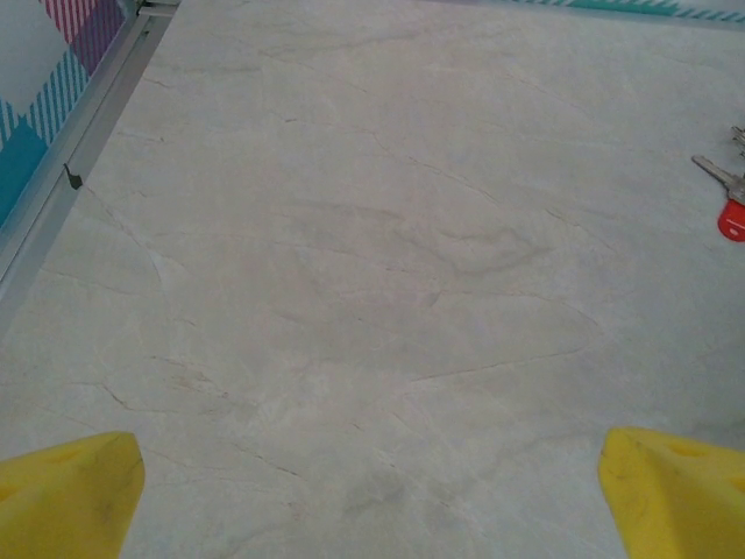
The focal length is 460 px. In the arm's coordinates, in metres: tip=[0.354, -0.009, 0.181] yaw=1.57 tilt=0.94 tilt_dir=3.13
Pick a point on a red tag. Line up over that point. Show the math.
Red tag: at (733, 216)
Where the gripper would land: (365, 493)
Offset right in the image ≈ 0.248 m
Offset up in the image ≈ 0.164 m
Image right, in the arm's axes = (cos(yaw), sin(yaw)) = (cos(1.57), sin(1.57)) = (0.001, 1.000)
Image up, in the arm's axes = (-sin(yaw), cos(yaw)) = (-1.000, 0.001)
Move = offset right * image right + offset up * image up = 0.248 * (0.001, 1.000) + 0.164 * (-1.000, 0.001) = (-0.164, 0.248) m
Target = tip + move = (0.354, -0.009) + (-0.164, 0.248) = (0.190, 0.239) m
Length of the move = sqrt((-0.164)^2 + 0.248^2) = 0.297 m
Lined up before moving (within 0.02 m)? 0.297 >= 0.02, so no
